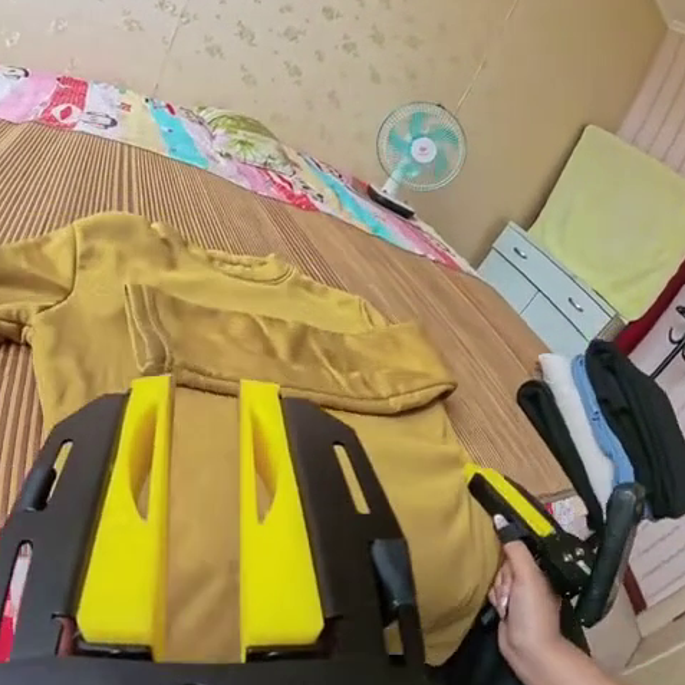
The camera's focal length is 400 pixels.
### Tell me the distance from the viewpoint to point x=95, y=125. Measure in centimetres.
95.8

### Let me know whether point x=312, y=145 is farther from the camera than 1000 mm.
Yes.

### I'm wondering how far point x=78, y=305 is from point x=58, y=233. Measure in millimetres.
159

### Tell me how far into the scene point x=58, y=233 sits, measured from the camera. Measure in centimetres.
42.2

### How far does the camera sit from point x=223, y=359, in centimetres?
43.0

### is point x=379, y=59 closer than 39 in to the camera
No.

